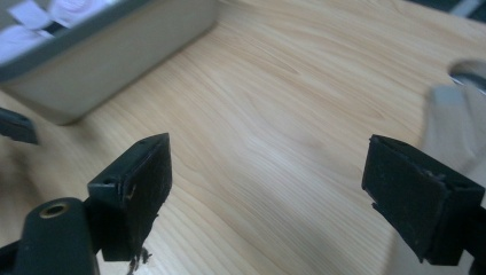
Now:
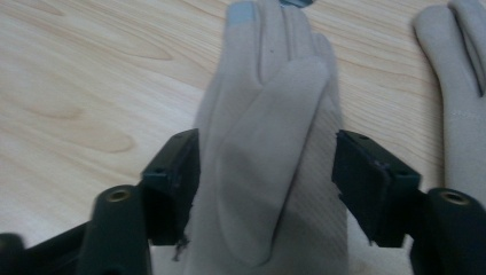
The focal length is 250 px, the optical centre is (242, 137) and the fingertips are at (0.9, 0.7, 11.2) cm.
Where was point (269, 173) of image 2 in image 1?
out of view
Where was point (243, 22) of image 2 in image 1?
[454, 105]
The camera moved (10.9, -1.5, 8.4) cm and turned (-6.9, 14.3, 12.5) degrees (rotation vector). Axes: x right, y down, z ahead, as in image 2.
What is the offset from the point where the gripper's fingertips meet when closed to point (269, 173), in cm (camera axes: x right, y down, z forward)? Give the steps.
Match in image 1: out of view, so can't triangulate
Depth ≈ 10.0 cm
Right of the camera = (x - centre x) · depth / focal length = (269 - 242) · 10.0 / 250 = 1.1 cm
Down from the camera = (y - centre y) · depth / focal length = (173 - 137) · 10.0 / 250 = 1.4 cm
From the fingertips = (right, down, depth) - fingertips = (1.1, 1.4, 10.0) - (0.9, 0.7, 11.2) = (0.2, 0.7, -1.2) cm
Between the fingers? yes
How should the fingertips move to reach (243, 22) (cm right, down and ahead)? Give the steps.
Match in image 1: (454, 105)
Lens distortion: small
With the camera's turn undone = (454, 105) rotated by (6.9, -14.3, -12.5) degrees = (356, 47)
Shift in x = 356 - 243 = 113 px
Pixels from centre = 356 - 242 = 114 px
Depth = (focal length · move right - pixels from centre · move ahead) / shift = (250 · 10.9 - 114 · 8.4) / 113 = (2725 - 957.6) / 113 = 1767.4 / 113 = 15.6 cm
Right of the camera = (x - centre x) · depth / focal length = (243 - 242) · 15.6 / 250 = 0.1 cm
Down from the camera = (y - centre y) · depth / focal length = (22 - 137) · 15.6 / 250 = -7.2 cm
From the fingertips = (right, down, depth) - fingertips = (0.1, -7.2, 15.6) - (0.9, 0.7, 11.2) = (-0.8, -7.9, 4.4) cm
Between the fingers? no
